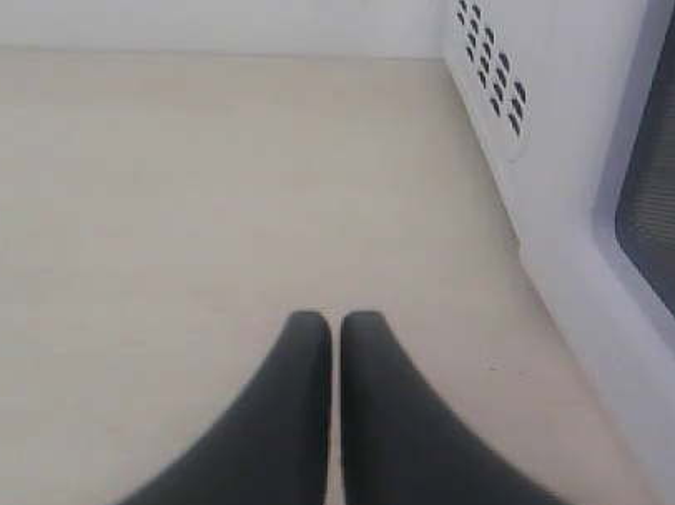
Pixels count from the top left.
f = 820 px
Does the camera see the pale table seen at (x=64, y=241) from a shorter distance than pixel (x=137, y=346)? No.
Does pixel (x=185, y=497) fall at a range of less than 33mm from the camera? No.
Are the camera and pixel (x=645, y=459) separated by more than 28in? No.
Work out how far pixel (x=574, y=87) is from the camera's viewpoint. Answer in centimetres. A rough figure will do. 36
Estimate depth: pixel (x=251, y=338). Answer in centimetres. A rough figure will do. 40
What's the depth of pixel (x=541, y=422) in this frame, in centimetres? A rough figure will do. 37
